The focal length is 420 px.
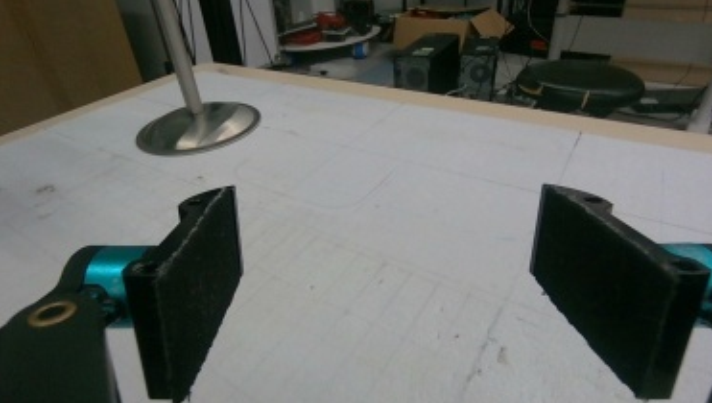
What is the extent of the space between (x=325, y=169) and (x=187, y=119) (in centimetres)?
21.0

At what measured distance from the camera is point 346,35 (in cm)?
307.3

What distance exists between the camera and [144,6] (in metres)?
2.10

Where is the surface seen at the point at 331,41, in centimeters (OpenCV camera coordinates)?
(-18.3, -116.5, 300.6)

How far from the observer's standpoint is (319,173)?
1.283ft

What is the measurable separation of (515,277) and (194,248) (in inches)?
9.20

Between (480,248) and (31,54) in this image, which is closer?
(480,248)

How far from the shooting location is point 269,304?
10.30 inches

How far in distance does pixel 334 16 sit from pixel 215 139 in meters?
2.88

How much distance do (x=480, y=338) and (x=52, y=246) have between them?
1.072 ft

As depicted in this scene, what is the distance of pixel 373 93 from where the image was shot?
557 millimetres

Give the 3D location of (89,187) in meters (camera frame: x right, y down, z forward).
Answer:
(-0.263, -0.014, 0.400)

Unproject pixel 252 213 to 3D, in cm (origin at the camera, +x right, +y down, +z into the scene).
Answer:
(-8.6, 1.0, 34.5)

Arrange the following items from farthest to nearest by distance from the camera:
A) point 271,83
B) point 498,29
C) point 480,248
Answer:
1. point 498,29
2. point 271,83
3. point 480,248

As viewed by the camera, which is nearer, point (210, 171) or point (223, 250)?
point (223, 250)

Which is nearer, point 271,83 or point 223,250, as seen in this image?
point 223,250

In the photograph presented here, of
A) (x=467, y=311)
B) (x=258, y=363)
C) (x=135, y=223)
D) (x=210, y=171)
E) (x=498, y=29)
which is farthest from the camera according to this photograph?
(x=498, y=29)

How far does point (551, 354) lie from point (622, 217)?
0.476ft

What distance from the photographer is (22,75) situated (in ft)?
5.05

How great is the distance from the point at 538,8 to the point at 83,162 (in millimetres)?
2477

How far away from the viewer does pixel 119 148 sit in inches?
18.45

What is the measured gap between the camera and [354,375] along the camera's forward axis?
0.22 m

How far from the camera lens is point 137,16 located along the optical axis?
7.125 ft
